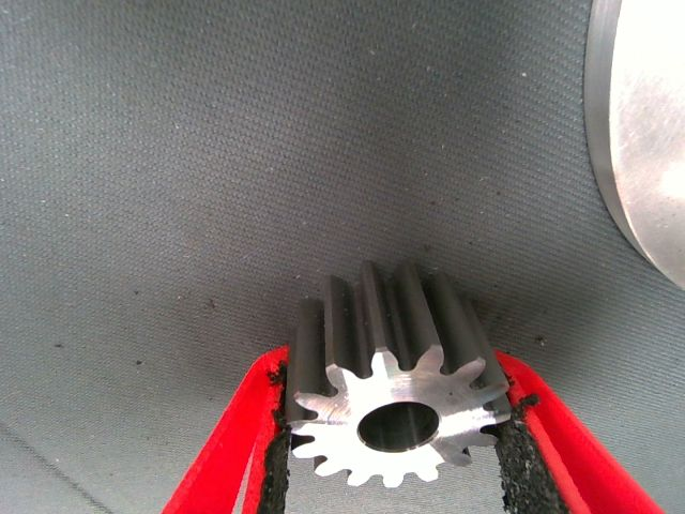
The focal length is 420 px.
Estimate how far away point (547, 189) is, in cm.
7.8
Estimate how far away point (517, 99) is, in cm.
6.9
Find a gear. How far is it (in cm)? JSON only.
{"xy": [398, 380], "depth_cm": 6.9}
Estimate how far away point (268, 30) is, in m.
0.061
